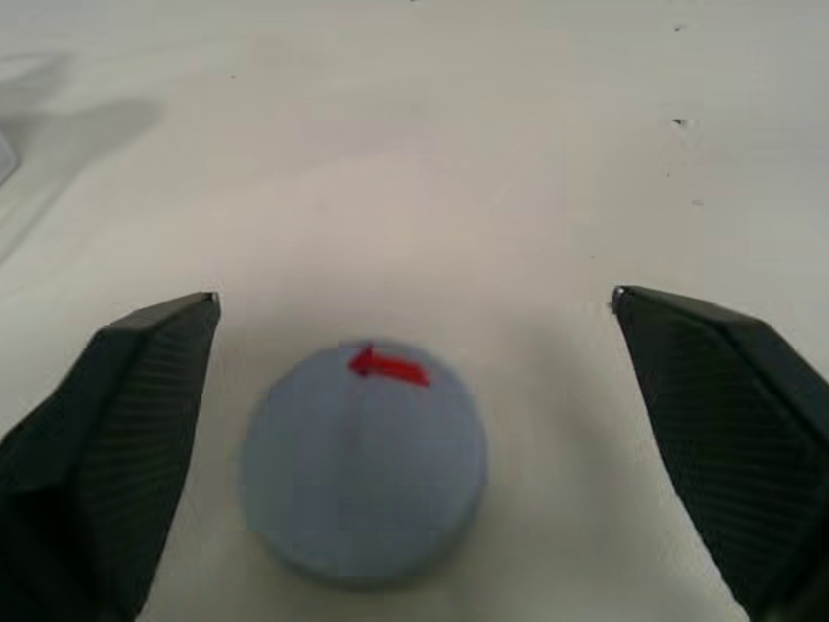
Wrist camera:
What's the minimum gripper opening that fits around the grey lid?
0.045 metres

